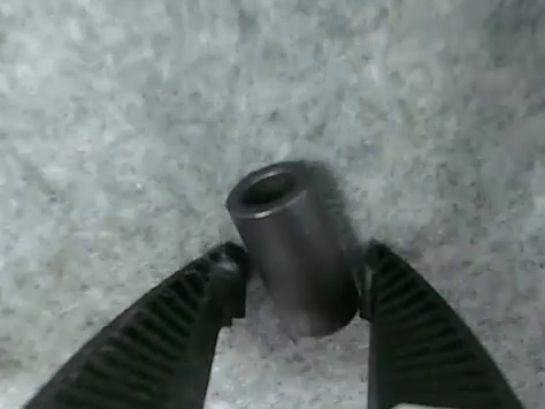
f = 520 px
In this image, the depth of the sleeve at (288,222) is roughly 10.1 cm.
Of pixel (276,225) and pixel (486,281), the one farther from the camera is pixel (486,281).
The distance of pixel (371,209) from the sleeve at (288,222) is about 2.4 cm.
